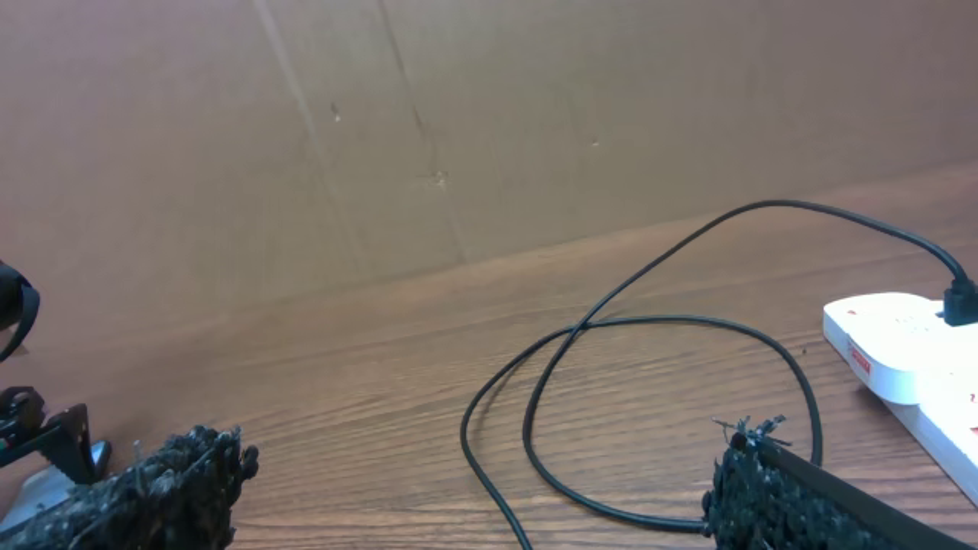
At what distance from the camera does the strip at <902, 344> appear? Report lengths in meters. 0.270 m.
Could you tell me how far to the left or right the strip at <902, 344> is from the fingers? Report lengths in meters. 0.229 m right.
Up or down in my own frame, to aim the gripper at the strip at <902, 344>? Down.
